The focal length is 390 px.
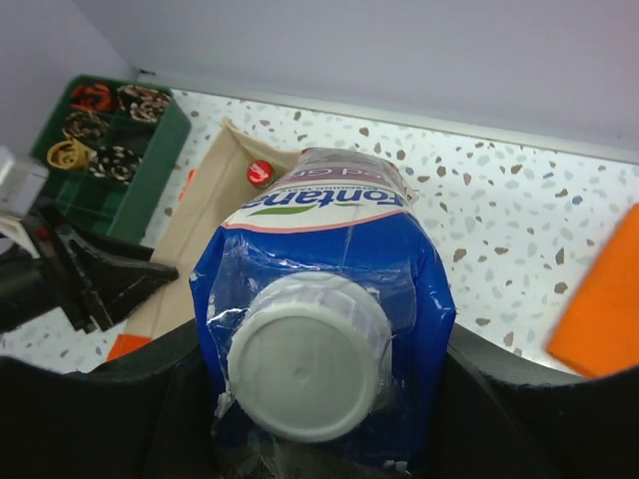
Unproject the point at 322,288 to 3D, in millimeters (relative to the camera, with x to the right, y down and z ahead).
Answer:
(-1, 8, 75)

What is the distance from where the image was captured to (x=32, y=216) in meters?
0.30

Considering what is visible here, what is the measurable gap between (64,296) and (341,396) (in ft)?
1.06

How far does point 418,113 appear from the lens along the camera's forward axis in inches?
26.32

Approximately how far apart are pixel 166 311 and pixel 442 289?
0.37 meters

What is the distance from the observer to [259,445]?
85 mm

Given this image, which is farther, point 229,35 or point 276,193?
point 229,35

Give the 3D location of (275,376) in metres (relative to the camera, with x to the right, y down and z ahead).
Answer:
(-0.010, 0.024, 0.073)

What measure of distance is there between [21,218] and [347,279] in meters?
0.30

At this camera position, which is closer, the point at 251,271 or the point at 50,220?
the point at 251,271

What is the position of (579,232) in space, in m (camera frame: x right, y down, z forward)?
(0.360, -0.019, 0.555)

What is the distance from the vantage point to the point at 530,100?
1.869 ft

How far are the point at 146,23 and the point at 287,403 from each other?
0.81 m

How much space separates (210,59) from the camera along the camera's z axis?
728 millimetres

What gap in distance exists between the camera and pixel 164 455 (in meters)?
0.07

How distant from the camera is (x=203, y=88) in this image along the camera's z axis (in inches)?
30.56

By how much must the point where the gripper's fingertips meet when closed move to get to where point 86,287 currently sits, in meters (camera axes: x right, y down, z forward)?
(-0.200, 0.017, 0.176)

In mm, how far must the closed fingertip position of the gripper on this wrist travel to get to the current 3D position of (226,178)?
307

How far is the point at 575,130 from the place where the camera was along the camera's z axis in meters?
0.59

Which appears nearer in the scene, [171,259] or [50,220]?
[50,220]

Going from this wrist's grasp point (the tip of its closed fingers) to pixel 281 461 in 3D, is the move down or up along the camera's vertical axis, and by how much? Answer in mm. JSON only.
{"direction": "down", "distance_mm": 29}

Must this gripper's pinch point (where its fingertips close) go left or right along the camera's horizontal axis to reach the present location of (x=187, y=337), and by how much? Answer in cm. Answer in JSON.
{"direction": "left", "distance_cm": 3.1}

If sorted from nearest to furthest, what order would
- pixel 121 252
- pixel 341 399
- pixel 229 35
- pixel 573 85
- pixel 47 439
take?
pixel 47 439
pixel 341 399
pixel 121 252
pixel 573 85
pixel 229 35

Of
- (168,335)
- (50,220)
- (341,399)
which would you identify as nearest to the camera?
(341,399)

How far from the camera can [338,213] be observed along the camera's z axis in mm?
99

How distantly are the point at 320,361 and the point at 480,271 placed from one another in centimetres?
54.2

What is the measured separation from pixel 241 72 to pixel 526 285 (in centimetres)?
61.3
